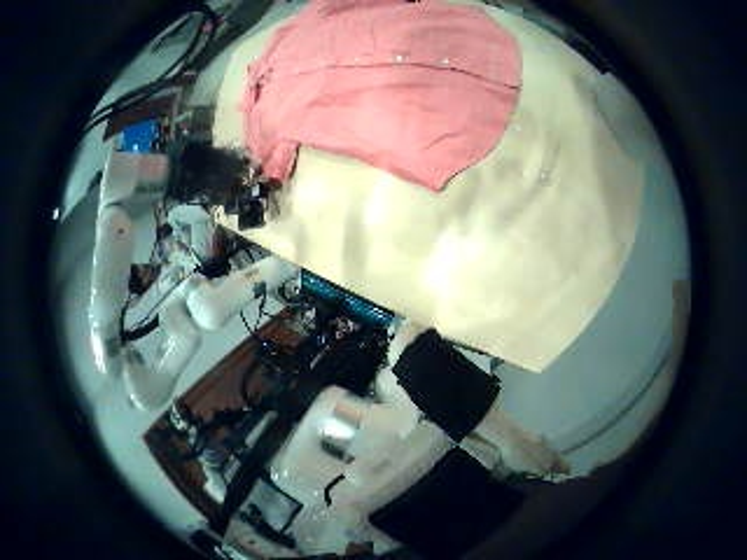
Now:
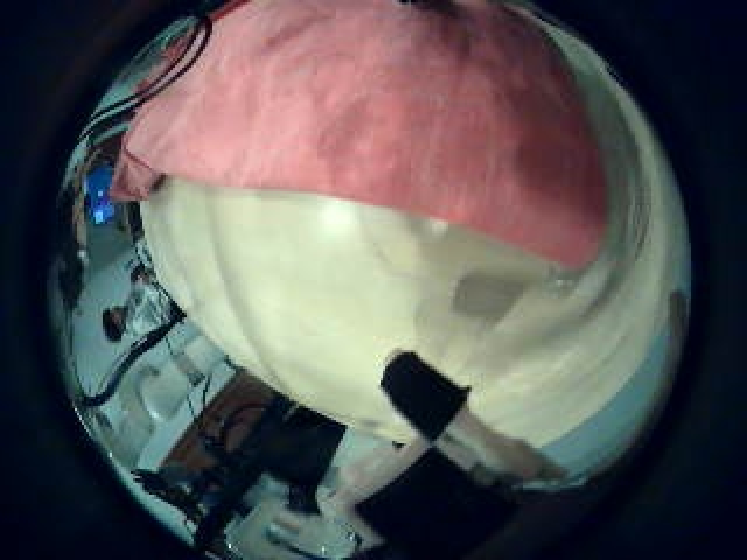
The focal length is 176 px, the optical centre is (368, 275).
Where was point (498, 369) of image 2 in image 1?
[511, 217]
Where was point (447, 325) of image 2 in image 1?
[489, 190]
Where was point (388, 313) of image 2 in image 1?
[469, 184]
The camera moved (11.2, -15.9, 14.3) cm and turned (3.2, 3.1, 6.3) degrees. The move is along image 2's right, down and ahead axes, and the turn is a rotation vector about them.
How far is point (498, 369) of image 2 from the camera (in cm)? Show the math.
In image 1: (511, 217)
Lens distortion: too large to triangulate
Estimated depth ≈ 8.8 cm
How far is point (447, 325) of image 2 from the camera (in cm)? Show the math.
In image 1: (489, 190)
Lens distortion: too large to triangulate
Estimated depth ≈ 8.6 cm
